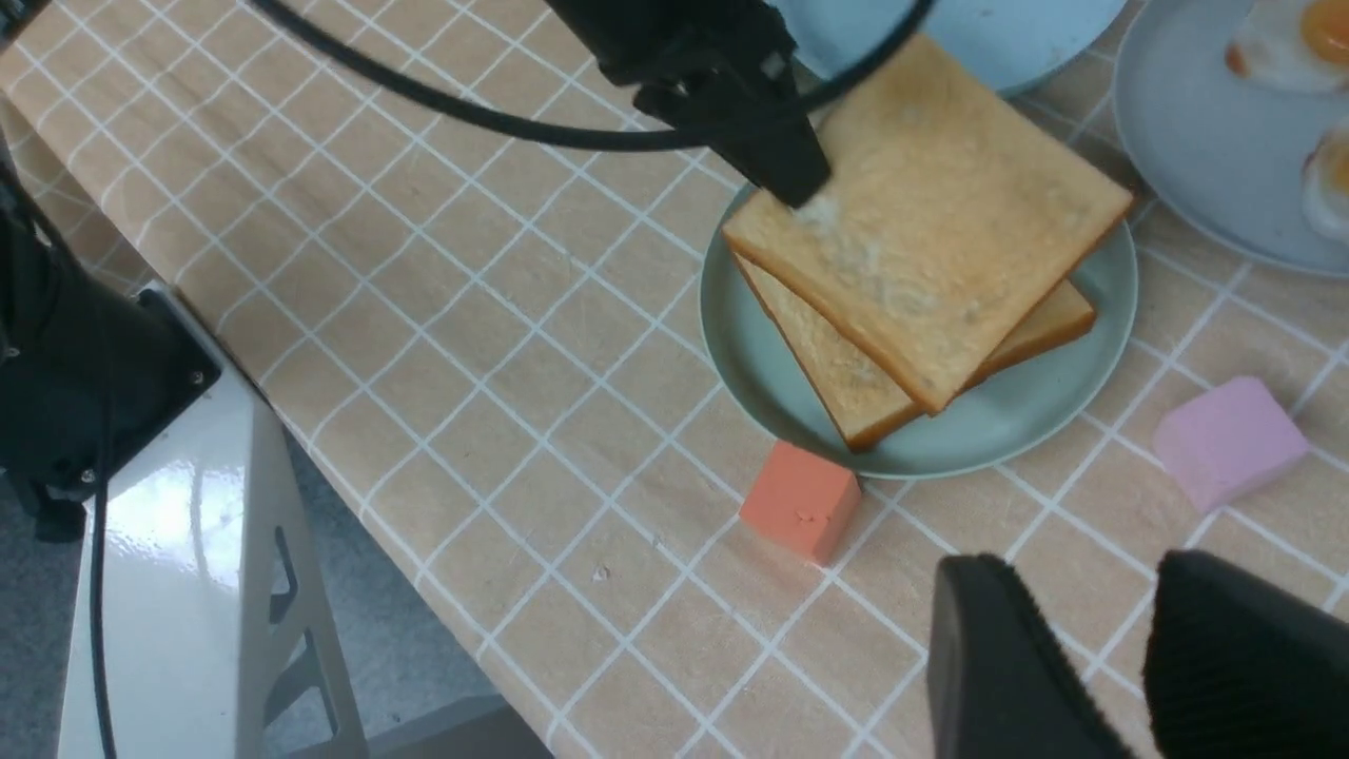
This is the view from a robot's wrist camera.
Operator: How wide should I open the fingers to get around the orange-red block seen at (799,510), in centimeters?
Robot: Roughly 4.4 centimeters.
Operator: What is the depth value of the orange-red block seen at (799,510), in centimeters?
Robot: About 37.5 centimeters from the camera.
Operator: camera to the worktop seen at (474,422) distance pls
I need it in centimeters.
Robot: About 46.3 centimeters.
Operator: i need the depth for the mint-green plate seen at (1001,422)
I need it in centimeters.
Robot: About 40.2 centimeters.
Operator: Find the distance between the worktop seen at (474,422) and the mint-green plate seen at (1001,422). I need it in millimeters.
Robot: My estimate is 243 millimeters.
